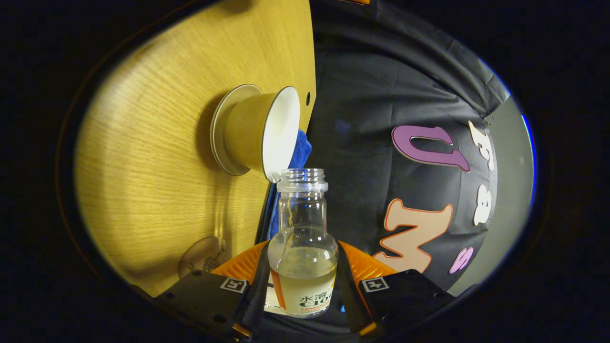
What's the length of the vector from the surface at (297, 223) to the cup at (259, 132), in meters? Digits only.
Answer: 0.081
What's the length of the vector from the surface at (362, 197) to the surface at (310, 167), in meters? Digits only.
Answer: 0.221
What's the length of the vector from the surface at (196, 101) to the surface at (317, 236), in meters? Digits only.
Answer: 0.166
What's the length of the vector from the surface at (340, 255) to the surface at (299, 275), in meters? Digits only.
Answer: 0.039
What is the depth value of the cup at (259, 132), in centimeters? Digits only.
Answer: 10.7
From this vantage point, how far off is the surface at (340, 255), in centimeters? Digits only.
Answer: 10.8
